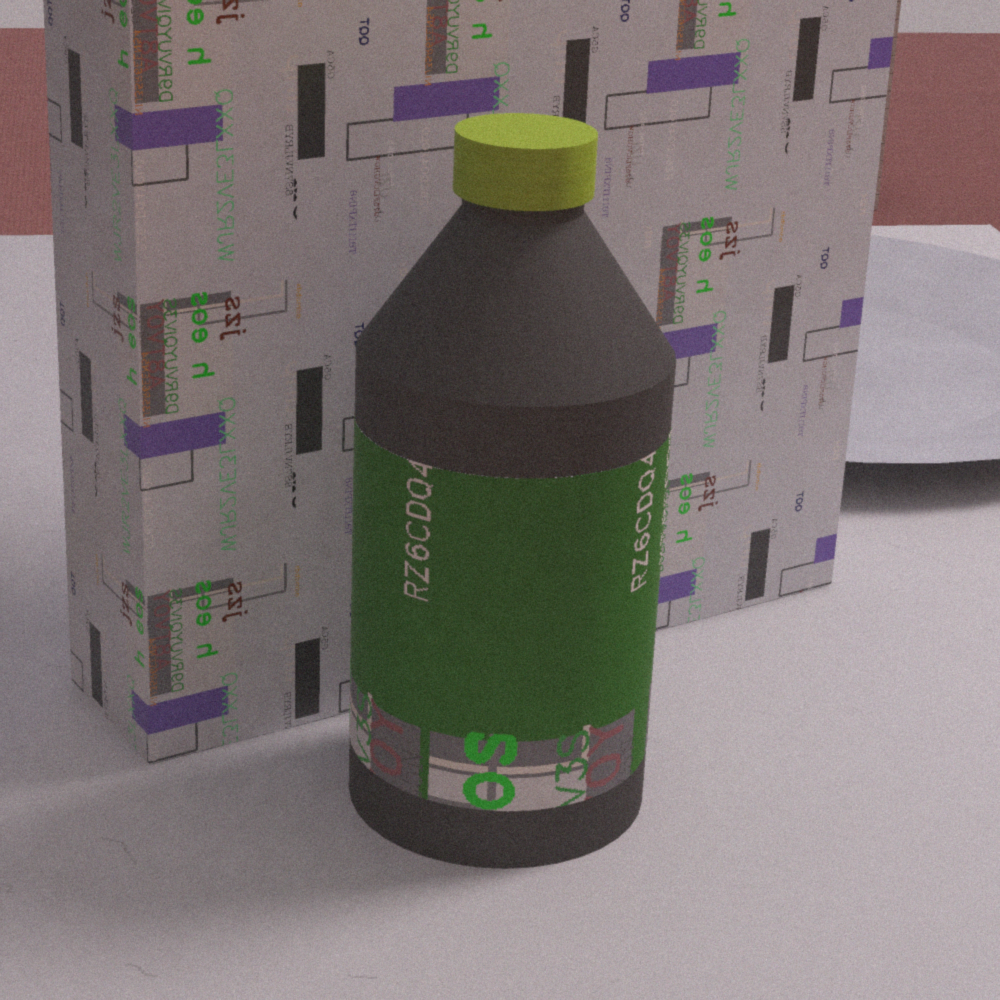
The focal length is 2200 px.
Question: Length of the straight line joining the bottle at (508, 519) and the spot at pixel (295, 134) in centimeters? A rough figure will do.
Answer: about 10cm

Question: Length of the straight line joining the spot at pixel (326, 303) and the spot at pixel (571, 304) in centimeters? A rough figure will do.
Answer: about 7cm

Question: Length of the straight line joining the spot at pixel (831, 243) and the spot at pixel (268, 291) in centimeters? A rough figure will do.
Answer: about 17cm

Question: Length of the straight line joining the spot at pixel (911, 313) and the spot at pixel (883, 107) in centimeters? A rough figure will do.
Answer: about 28cm

